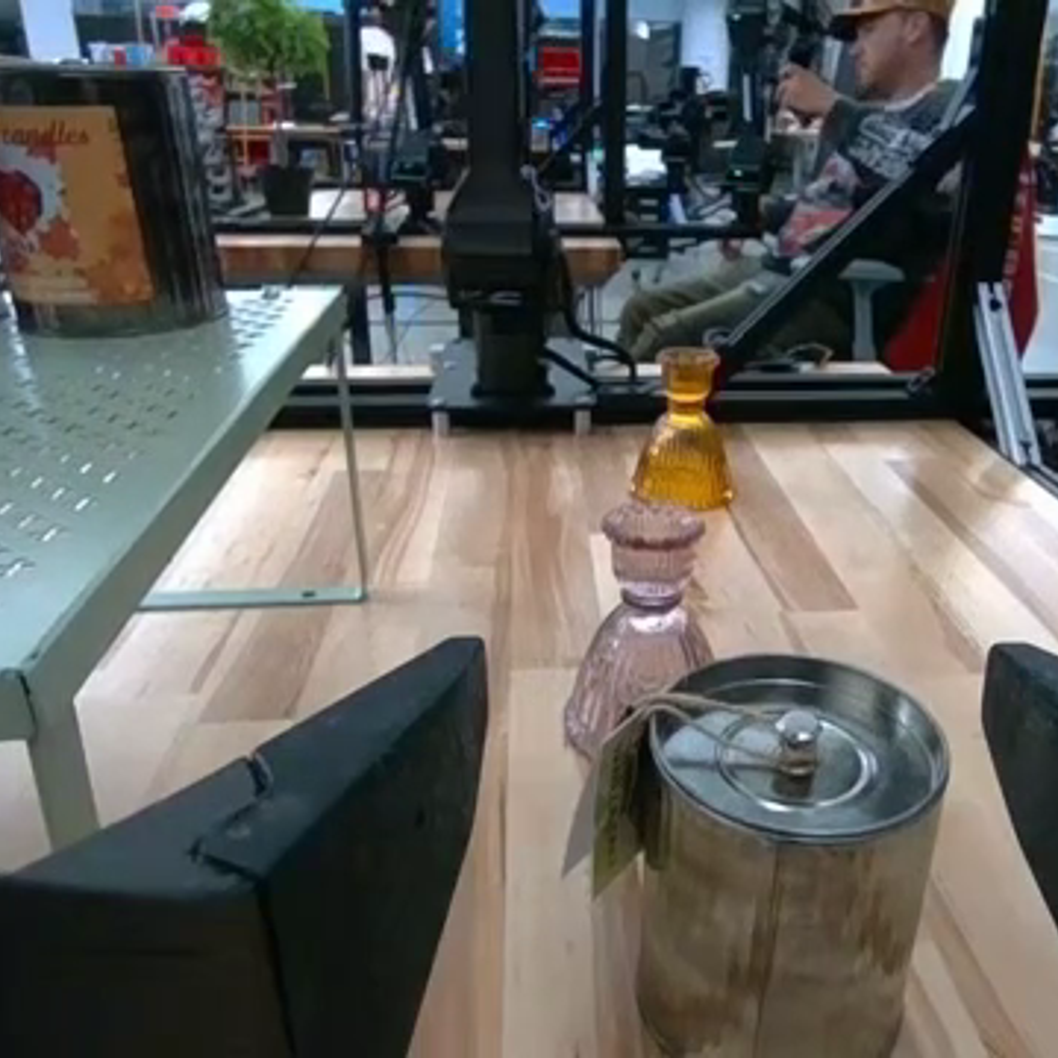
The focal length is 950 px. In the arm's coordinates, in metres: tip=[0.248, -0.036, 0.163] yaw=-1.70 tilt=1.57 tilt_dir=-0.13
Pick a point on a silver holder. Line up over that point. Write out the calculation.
Silver holder: pixel (783, 827)
Where the gripper would land: below the picture
Offset right in the picture ≈ 0.022 m
Offset up in the picture ≈ 0.094 m
Picture right, in the arm's axes = (cos(yaw), sin(yaw)) = (cos(-1.70), sin(-1.70)) = (-0.129, -0.992)
Picture up, in the arm's axes = (-sin(yaw), cos(yaw)) = (0.992, -0.129)
Move = offset right × picture right + offset up × picture up = 0.022 × (-0.129, -0.992) + 0.094 × (0.992, -0.129) = (0.090, -0.034) m
Goal = tip + move = (0.248, -0.036) + (0.090, -0.034) = (0.338, -0.070) m
Distance to move = √(0.090² + (-0.034)²) = 0.096 m
Lined up to begin with (within 0.02 m)? 0.096 ≥ 0.02, so no
